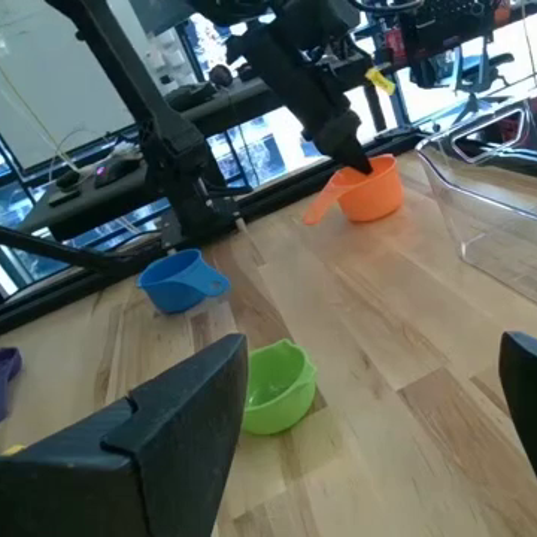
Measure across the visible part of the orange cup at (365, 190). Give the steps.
Actual size ≈ 12.1 cm
Endpoints: (310, 204), (400, 182)
Size in the image = √((400 - 310)² + (204 - 182)²) = 93 px
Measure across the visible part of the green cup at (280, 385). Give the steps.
Actual size ≈ 6.8 cm
Endpoints: (276, 431), (285, 339)
Size in the image = √((285 - 276)² + (431 - 339)²) = 92 px
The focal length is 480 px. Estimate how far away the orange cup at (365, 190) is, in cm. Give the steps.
Depth = focal length × actual size / size in the image = 480 × 12.1 / 93 = 62.5 cm
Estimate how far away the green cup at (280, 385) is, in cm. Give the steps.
Depth = focal length × actual size / size in the image = 480 × 6.8 / 92 = 35.5 cm
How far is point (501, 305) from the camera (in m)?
0.370
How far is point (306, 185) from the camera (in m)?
0.767
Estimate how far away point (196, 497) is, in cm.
7.6
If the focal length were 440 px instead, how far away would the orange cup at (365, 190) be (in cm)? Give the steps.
Depth = focal length × actual size / size in the image = 440 × 12.1 / 93 = 57.2 cm
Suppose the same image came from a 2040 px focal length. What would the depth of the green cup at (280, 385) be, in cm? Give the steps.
Depth = focal length × actual size / size in the image = 2040 × 6.8 / 92 = 150.8 cm
